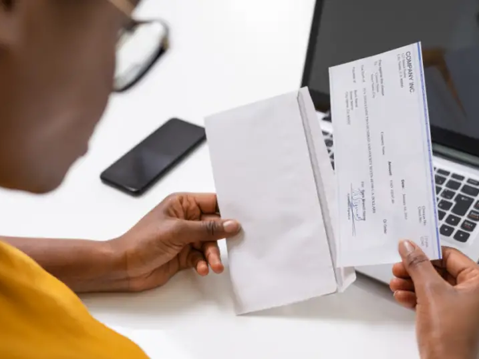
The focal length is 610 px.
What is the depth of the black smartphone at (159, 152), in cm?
90.2
